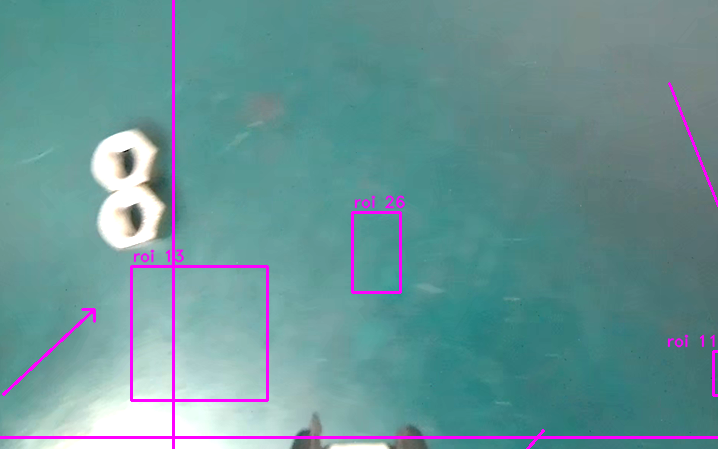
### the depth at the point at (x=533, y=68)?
23.2cm

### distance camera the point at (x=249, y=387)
23.1cm

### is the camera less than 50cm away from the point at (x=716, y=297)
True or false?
True

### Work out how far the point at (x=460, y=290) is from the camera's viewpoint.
22.9cm

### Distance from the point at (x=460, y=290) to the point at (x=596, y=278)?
5.8cm

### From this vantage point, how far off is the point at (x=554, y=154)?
23.0cm

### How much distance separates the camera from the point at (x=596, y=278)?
22.6cm

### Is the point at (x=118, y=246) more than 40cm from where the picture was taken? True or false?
False

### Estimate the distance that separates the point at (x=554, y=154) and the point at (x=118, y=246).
20.2cm

